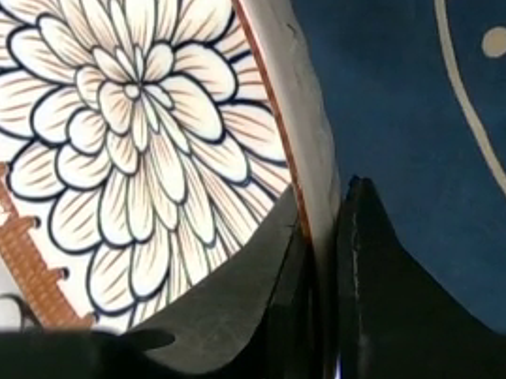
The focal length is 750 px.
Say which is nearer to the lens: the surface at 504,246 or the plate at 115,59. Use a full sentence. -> Depth-wise, of the surface at 504,246 and the plate at 115,59, the nearer is the plate at 115,59.
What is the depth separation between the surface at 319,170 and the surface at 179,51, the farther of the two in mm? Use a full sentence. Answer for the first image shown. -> Along the optical axis, the surface at 179,51 is offset behind the surface at 319,170 by 65 millimetres.
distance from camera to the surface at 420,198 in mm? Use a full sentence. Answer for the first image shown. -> The photo places the surface at 420,198 at a depth of 306 millimetres.
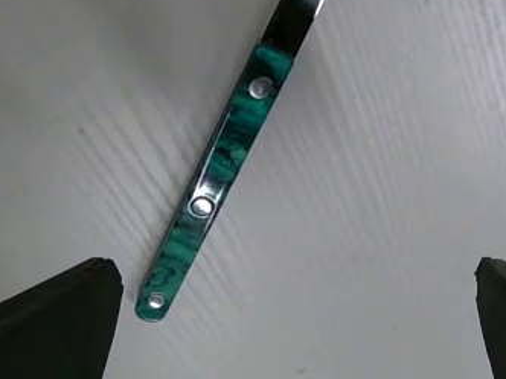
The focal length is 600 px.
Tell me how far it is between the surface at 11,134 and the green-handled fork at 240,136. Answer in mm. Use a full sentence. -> From the surface at 11,134 to the green-handled fork at 240,136 it is 72 millimetres.
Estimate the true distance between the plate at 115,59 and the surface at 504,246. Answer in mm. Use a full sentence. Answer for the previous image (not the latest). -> Taking depth into account, the plate at 115,59 and the surface at 504,246 are 161 millimetres apart.
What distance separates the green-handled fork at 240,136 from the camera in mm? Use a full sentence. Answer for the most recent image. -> Seen from the camera, the green-handled fork at 240,136 lies at a depth of 186 millimetres.
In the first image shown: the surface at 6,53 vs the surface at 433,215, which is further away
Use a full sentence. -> In terms of distance to the camera, between the surface at 6,53 and the surface at 433,215 the larger belongs to the surface at 433,215.
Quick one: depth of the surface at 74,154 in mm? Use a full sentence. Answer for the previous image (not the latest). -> Seen from the camera, the surface at 74,154 lies at a depth of 250 millimetres.
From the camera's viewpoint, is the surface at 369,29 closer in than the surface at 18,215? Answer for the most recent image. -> Yes.
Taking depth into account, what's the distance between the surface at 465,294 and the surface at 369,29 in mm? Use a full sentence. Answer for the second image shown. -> The real-world distance between the surface at 465,294 and the surface at 369,29 is approximately 117 millimetres.
